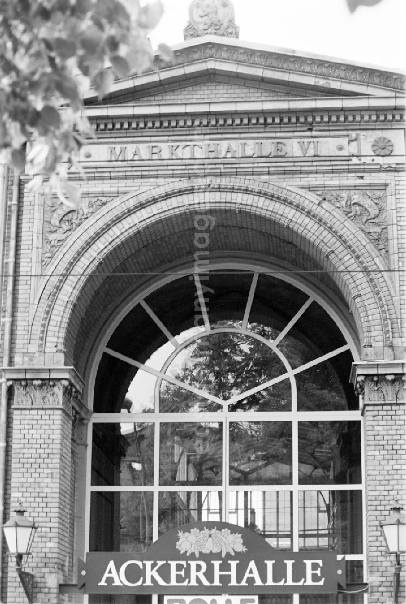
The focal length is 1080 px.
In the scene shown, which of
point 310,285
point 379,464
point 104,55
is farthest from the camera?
point 310,285

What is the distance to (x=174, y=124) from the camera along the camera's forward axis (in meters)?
15.5

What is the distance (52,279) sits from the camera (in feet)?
49.3

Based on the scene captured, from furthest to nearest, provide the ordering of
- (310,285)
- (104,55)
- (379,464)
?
(310,285), (379,464), (104,55)

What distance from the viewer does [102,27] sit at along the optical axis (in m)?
6.00

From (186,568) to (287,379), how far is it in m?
3.46

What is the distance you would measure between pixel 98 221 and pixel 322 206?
3176 mm

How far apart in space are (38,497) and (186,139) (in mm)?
5462

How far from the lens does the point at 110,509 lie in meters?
16.0

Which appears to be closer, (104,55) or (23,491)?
(104,55)

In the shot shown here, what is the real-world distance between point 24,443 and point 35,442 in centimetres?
14

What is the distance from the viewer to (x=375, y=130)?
1536 cm

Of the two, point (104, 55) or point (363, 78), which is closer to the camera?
point (104, 55)

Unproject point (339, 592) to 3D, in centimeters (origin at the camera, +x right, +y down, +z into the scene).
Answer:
(179, 379, 1405)

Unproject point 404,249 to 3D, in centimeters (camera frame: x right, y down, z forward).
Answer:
(277, -73, 1482)

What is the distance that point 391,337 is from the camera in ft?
47.6

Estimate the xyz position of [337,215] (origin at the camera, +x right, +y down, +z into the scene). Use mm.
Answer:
(1878, -1204, 15008)

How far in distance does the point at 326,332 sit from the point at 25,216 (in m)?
4.88

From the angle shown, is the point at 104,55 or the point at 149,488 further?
the point at 149,488

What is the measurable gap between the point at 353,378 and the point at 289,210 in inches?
102

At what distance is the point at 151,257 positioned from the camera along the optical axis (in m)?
16.4

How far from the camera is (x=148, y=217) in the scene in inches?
602

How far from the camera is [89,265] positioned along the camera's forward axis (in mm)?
15109
